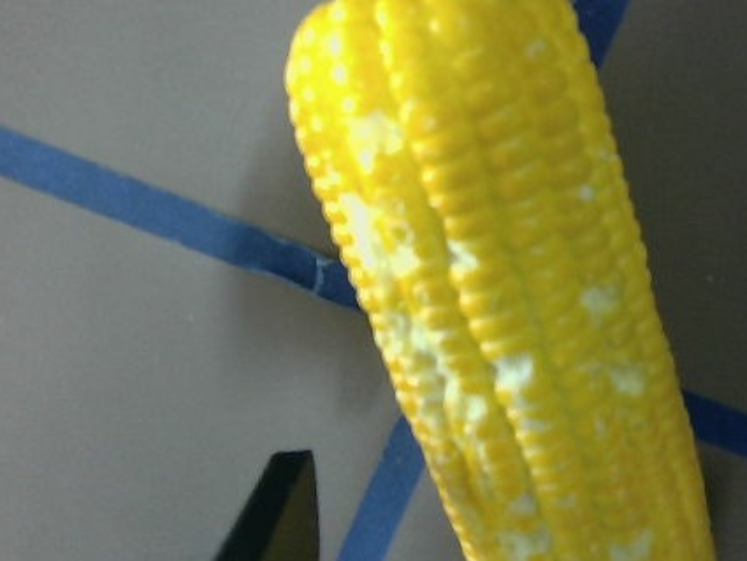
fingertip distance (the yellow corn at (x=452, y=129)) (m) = 0.080
